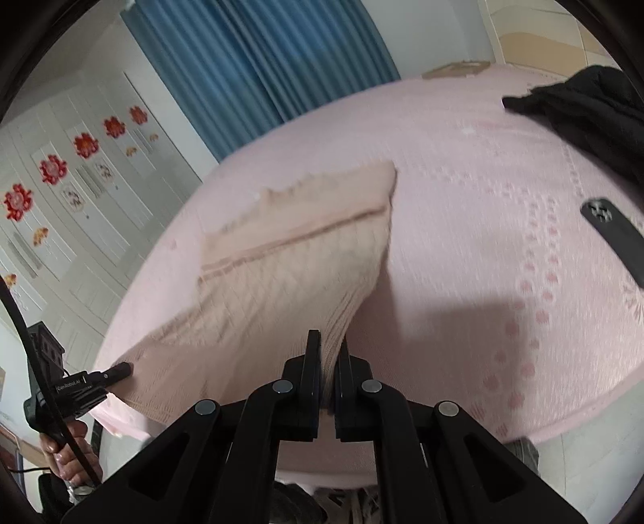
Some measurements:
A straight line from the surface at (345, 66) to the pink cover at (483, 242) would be 83 inches long.
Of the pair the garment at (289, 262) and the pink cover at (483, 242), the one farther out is the garment.
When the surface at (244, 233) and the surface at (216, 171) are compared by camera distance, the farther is the surface at (216, 171).
